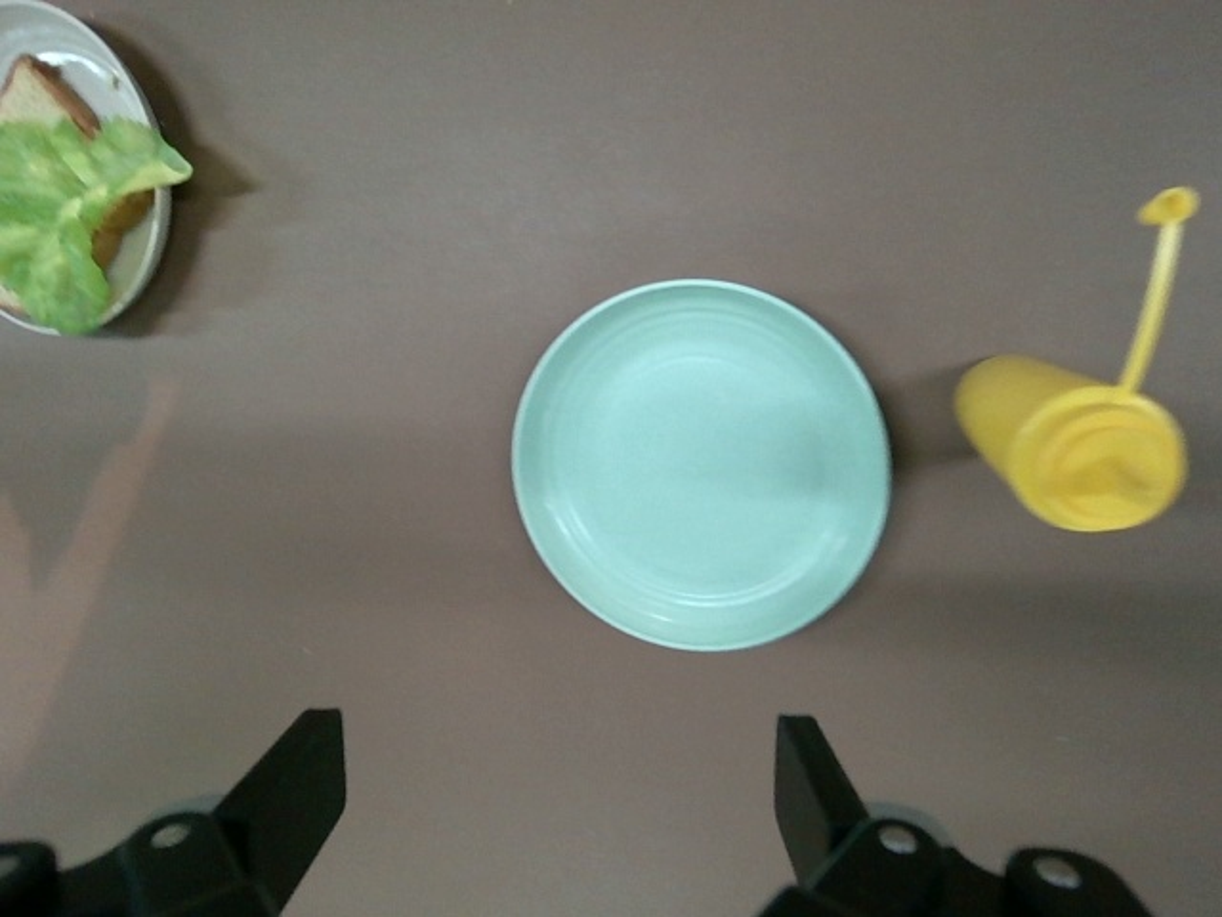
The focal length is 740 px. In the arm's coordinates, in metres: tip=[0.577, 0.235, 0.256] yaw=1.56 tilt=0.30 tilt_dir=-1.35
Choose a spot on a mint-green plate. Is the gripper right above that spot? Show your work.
Mint-green plate: at (701, 467)
Where the gripper would land: (725, 488)
Gap right in the picture ≈ -0.013 m
Gap up in the picture ≈ 0.011 m
Picture right, in the arm's axes = (cos(yaw), sin(yaw)) = (cos(1.56), sin(1.56)) = (0.011, 1.000)
Picture up, in the arm's axes = (-sin(yaw), cos(yaw)) = (-1.000, 0.011)
Move = gap right * picture right + gap up * picture up = -0.013 * (0.011, 1.000) + 0.011 * (-1.000, 0.011) = (-0.011, -0.013) m
Goal = tip + move = (0.577, 0.235) + (-0.011, -0.013) = (0.566, 0.222) m
Distance to move = sqrt((-0.011)^2 + (-0.013)^2) = 0.017 m
Lined up (within 0.02 m)? 0.017 < 0.02, so yes
